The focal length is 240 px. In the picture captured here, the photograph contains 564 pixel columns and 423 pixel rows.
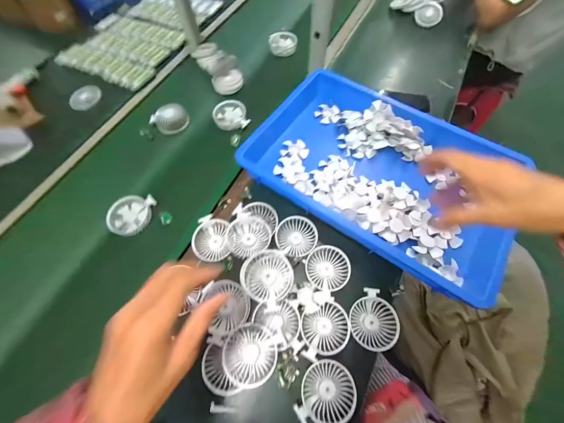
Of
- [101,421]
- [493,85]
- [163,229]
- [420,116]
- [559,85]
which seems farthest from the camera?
[559,85]

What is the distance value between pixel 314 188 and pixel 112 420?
0.49 m

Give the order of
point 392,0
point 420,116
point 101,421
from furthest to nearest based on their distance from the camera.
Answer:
point 392,0
point 420,116
point 101,421

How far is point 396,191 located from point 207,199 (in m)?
0.56

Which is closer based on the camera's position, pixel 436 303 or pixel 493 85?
pixel 436 303

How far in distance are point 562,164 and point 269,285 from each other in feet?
8.71

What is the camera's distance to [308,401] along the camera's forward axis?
41.3 centimetres

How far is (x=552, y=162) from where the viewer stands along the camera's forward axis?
1878 mm

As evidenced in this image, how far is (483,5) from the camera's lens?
30.67 inches

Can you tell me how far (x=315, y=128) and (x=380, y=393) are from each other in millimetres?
641

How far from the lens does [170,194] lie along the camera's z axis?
672mm

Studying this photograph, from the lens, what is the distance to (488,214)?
0.789 feet

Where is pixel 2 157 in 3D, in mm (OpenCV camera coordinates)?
(-695, -134, 593)

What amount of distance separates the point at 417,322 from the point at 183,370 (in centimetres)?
92.7

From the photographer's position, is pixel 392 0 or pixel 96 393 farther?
pixel 392 0

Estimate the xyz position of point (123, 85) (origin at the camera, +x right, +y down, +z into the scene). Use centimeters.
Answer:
(-46.3, -36.8, 69.5)

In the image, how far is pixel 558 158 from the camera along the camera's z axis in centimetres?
185.4

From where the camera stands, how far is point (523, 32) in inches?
31.46

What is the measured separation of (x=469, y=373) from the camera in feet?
2.62

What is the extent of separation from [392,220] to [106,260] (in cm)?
66.2

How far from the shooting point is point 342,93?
2.132 ft

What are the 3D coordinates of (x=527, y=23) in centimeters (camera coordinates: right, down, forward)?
(79.9, -61.2, 77.6)
